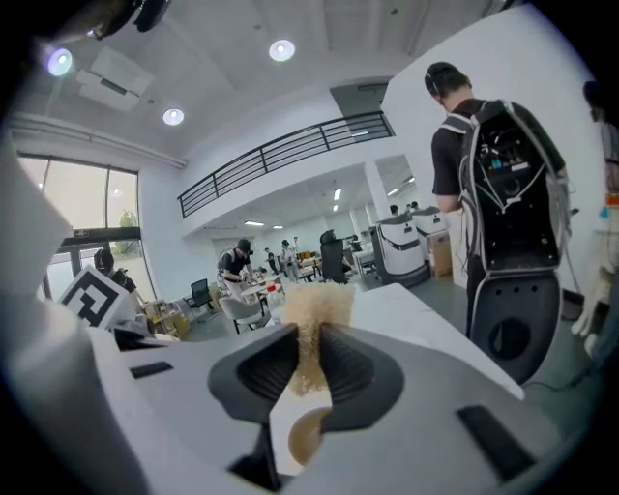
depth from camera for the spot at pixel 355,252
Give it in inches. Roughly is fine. 126 inches.
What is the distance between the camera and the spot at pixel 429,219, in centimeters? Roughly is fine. 188 centimeters.
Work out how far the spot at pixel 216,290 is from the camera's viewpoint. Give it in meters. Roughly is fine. 3.76 meters.
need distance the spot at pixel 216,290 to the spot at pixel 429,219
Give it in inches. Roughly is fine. 207 inches.
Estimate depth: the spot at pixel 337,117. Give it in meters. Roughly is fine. 2.75 meters.
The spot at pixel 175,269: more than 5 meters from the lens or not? No.
